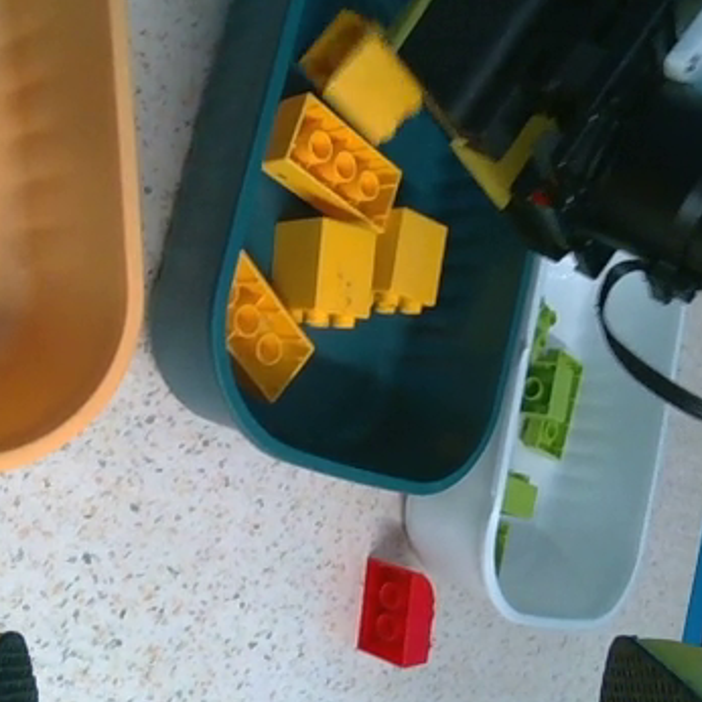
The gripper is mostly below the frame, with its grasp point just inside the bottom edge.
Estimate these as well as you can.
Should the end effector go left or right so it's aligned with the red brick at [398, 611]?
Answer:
Right
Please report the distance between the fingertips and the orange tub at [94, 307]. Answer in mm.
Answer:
Around 173 millimeters
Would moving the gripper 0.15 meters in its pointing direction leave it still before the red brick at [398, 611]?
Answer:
Yes
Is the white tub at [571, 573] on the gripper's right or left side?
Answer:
Right
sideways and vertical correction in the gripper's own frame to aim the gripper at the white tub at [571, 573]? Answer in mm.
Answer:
154 millimeters to the right / 246 millimeters down
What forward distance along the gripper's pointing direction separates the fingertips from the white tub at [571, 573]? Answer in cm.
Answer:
Around 31.1 centimeters
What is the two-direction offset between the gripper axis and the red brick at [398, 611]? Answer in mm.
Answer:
40 millimeters to the right / 205 millimeters down
